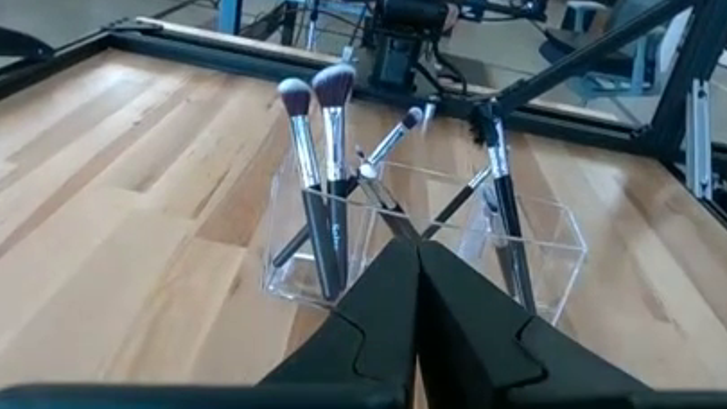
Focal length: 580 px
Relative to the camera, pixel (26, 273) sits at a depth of 34.0 cm.
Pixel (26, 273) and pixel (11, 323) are 4.3 cm apart.
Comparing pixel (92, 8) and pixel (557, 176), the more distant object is pixel (92, 8).
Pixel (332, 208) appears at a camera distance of 35.5 cm.
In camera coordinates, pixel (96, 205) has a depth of 41.6 cm.
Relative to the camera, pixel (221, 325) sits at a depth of 33.5 cm.
